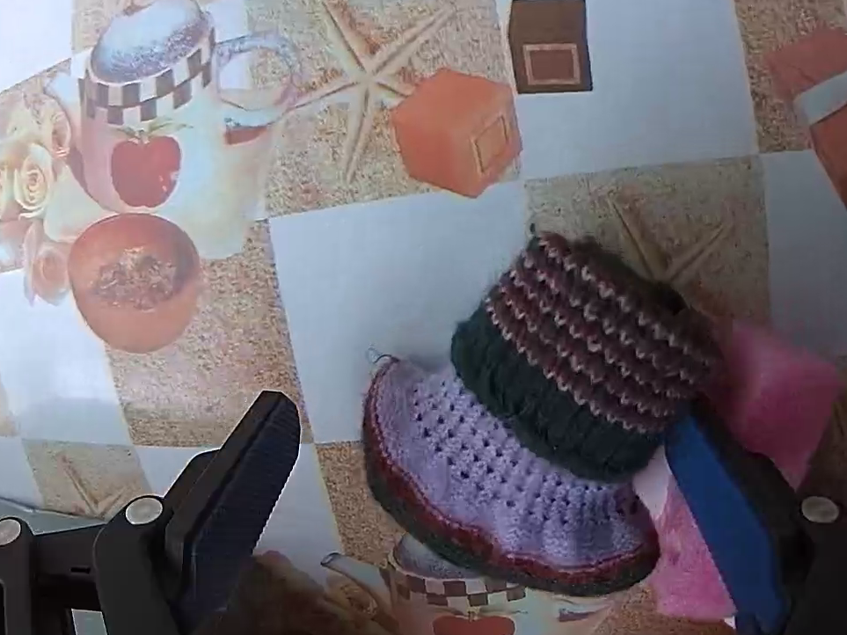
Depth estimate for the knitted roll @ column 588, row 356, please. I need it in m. 0.107 m
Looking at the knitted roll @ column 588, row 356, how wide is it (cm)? 4.8 cm
